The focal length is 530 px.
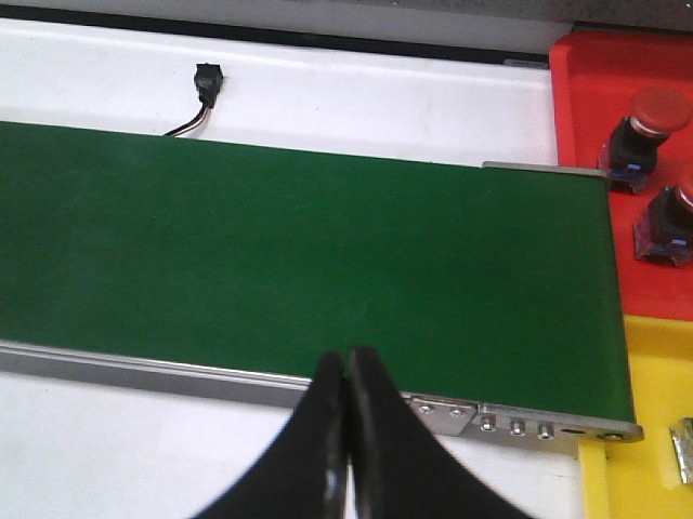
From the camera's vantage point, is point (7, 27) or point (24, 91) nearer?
point (24, 91)

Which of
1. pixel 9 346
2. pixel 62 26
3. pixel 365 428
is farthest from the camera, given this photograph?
pixel 62 26

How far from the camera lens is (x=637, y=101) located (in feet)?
1.135

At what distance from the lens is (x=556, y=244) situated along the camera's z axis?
12.05 inches

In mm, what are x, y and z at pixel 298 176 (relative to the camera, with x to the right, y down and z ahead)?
(-33, -45, 332)

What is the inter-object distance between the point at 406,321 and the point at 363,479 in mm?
213

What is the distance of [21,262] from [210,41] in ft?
0.918

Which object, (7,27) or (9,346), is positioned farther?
(7,27)

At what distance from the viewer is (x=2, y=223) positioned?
1.047 ft

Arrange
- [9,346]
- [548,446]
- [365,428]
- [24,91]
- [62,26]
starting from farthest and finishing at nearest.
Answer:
[62,26]
[24,91]
[548,446]
[9,346]
[365,428]

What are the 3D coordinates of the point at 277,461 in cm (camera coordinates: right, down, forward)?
(-1.0, 2.9, 7.3)

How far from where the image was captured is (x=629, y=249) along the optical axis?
0.376 m

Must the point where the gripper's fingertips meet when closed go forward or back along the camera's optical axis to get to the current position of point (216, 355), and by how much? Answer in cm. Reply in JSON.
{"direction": "forward", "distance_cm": 16.2}

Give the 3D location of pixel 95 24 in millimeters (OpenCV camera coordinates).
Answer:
(-241, -213, 508)

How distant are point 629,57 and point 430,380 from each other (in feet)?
1.104

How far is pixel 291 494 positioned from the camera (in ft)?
0.214

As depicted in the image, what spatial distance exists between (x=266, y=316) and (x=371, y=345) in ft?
0.195

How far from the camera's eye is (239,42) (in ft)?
1.616

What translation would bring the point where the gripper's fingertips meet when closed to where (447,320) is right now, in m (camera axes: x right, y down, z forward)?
(0.052, 0.007, 0.168)

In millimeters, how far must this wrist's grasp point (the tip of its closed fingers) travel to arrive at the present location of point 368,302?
175

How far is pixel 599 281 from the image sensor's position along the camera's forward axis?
29.5 centimetres

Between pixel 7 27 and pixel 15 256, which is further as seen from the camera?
pixel 7 27

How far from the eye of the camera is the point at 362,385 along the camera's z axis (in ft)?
0.311

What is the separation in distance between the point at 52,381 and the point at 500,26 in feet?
1.412

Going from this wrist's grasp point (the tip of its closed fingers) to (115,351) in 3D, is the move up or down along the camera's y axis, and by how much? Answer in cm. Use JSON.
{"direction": "down", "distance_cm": 2.3}

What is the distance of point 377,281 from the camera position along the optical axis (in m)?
0.297

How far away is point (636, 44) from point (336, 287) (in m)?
0.328
